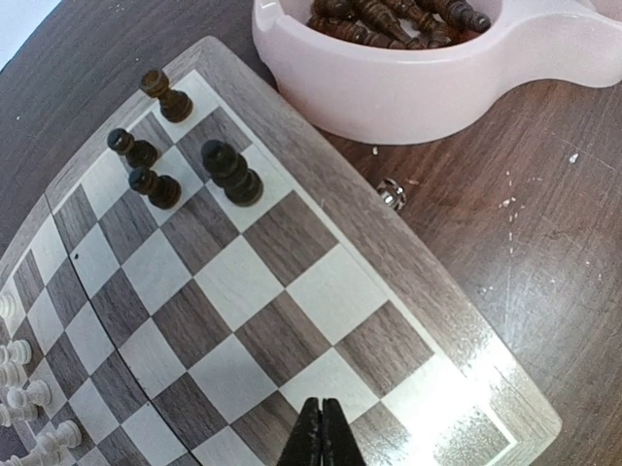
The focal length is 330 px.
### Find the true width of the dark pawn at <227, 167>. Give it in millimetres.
Best guess: 13 millimetres.

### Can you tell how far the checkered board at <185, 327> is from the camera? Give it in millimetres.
Close to 135 millimetres.

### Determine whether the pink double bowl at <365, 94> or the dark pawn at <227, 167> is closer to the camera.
It's the dark pawn.

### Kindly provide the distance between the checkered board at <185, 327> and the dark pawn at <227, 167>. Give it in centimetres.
I'd say 7.5 centimetres.

